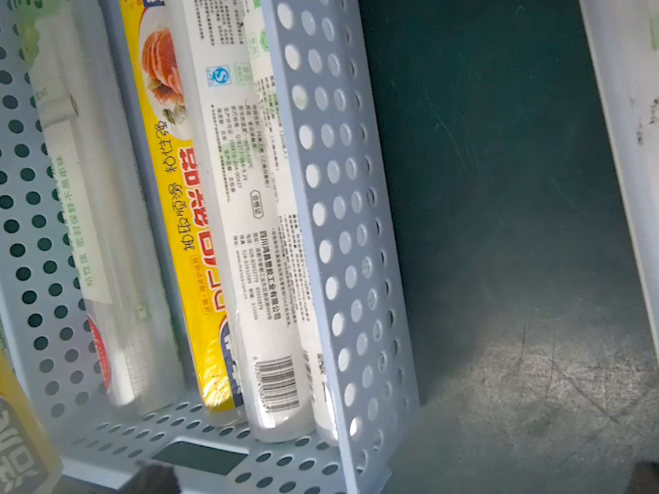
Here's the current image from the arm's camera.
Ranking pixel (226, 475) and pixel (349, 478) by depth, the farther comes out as pixel (226, 475).
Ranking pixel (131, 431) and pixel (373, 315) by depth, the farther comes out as pixel (131, 431).
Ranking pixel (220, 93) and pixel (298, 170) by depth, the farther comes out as pixel (220, 93).
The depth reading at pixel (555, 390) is 0.226 m.
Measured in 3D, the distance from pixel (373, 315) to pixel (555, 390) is 0.097 m.
